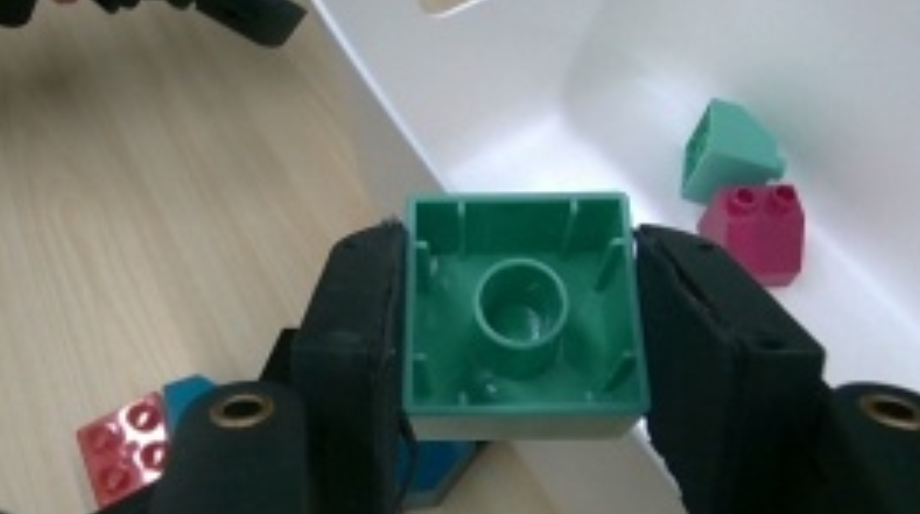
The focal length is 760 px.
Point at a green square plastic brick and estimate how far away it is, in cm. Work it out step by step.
Pixel: (522, 361)
Edge pixels: (520, 198), (527, 439)
Size in pixels = √((527 − 520)² + (439 − 198)²) = 241 px
Real size ≈ 3.2 cm
Distance from the camera = focal length × real size ÷ size in pixels = 760 × 3.2 ÷ 241 = 10.1 cm
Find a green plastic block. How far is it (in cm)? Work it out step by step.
Pixel: (729, 148)
Edge pixels: (709, 105), (735, 185)
Size in pixels = √((735 − 709)² + (185 − 105)²) = 84 px
Real size ≈ 3.5 cm
Distance from the camera = focal length × real size ÷ size in pixels = 760 × 3.5 ÷ 84 = 31.7 cm
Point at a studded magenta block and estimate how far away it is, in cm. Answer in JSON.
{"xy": [750, 222], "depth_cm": 29.0}
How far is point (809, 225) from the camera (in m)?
0.320
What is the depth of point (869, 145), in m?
0.287
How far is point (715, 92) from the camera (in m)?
0.337
